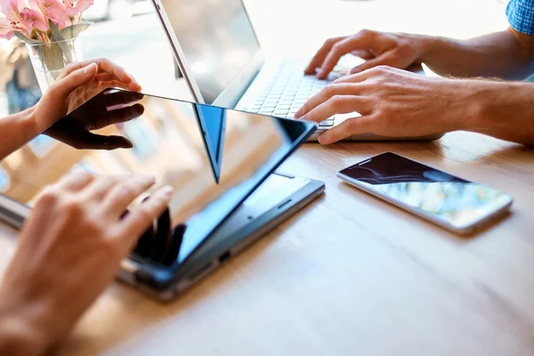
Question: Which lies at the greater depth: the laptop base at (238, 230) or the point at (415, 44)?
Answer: the point at (415, 44)

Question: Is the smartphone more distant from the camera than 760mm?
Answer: no

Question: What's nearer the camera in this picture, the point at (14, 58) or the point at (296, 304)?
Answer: the point at (296, 304)

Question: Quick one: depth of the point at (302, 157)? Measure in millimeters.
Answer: about 675mm

